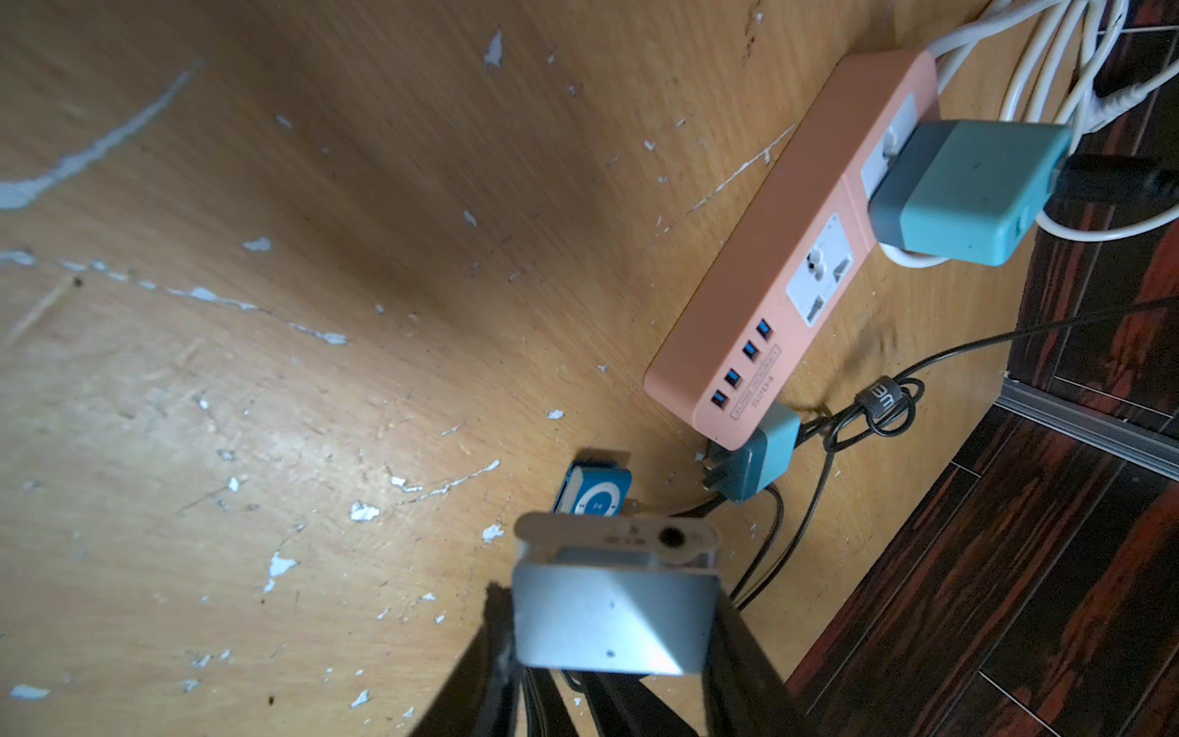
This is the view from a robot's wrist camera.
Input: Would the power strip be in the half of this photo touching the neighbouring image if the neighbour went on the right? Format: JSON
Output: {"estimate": "yes"}
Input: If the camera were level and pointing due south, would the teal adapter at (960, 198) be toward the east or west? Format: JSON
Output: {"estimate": "west"}
